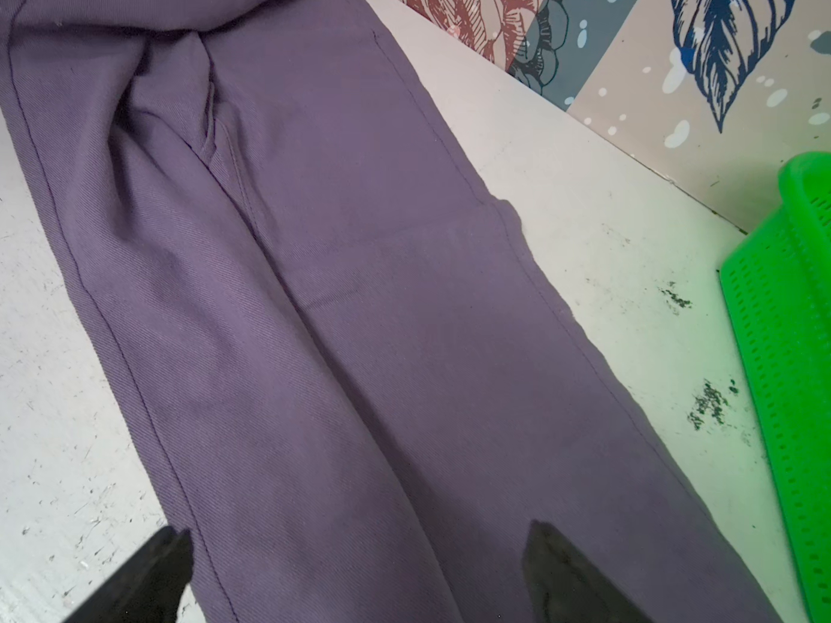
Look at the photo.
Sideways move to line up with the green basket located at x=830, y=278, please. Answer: The TCP must translate sideways to align with the green basket located at x=830, y=278, by 309 mm to the right.
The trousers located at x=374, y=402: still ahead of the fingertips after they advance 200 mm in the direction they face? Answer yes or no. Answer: No.
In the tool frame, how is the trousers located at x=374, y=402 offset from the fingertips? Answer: The hand-frame displacement from the fingertips to the trousers located at x=374, y=402 is 10 mm to the right, 79 mm down and 151 mm forward.
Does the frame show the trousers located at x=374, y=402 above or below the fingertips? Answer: In the frame, the trousers located at x=374, y=402 is above the fingertips.
